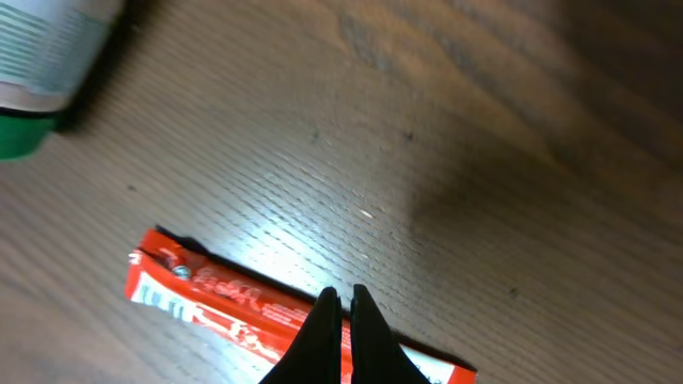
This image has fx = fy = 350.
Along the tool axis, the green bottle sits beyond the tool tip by 0.061m.
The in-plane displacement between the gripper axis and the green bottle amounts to 0.100m to the left and 0.072m up.
